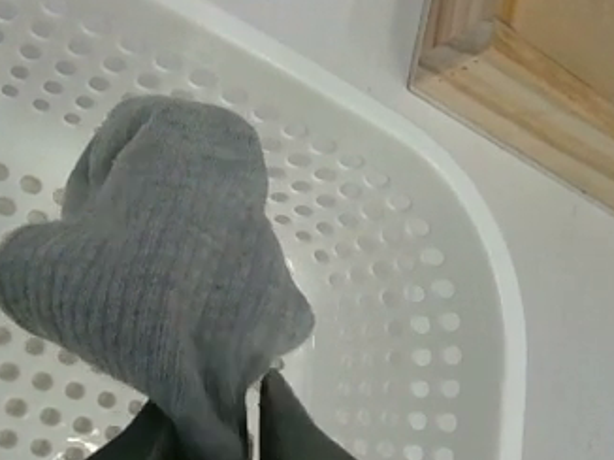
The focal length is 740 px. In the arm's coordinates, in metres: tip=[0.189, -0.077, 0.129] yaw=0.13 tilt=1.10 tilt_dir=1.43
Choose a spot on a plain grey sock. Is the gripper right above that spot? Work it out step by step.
Plain grey sock: pixel (161, 279)
Spot straight below the gripper: (57, 398)
Offset right in the picture ≈ -0.023 m (as if seen from straight overhead; perspective puts the point's pixel right of the landing spot)
Offset up in the picture ≈ 0.016 m
Picture right, in the arm's axes = (cos(yaw), sin(yaw)) = (cos(0.13), sin(0.13)) = (0.992, 0.130)
Picture up, in the arm's axes = (-sin(yaw), cos(yaw)) = (-0.130, 0.992)
Move = offset right * picture right + offset up * picture up = -0.023 * (0.992, 0.130) + 0.016 * (-0.130, 0.992) = (-0.025, 0.013) m
Target = tip + move = (0.189, -0.077) + (-0.025, 0.013) = (0.164, -0.064) m
Length of the move = sqrt((-0.025)^2 + 0.013^2) = 0.028 m
Lined up (within 0.02 m)? 0.028 >= 0.02, so no
